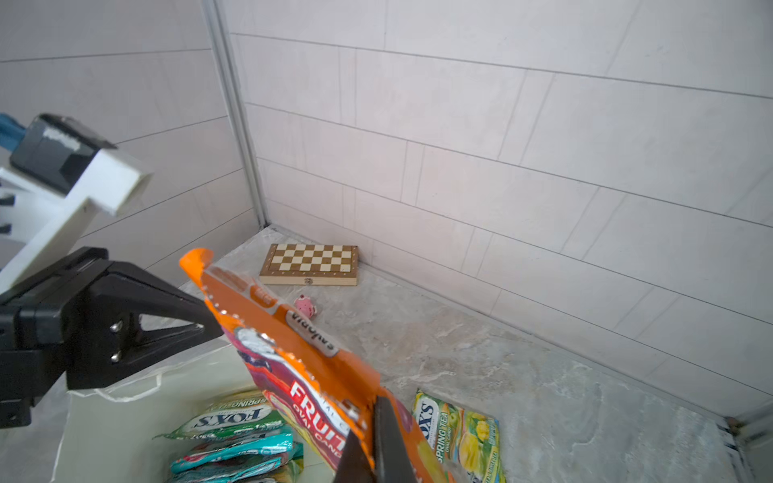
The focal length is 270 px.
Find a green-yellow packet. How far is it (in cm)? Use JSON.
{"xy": [460, 435], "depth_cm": 43.3}
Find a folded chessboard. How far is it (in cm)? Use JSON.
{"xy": [309, 264], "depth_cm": 69.9}
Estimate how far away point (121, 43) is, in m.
0.50
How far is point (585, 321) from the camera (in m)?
0.56
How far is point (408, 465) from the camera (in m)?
0.06
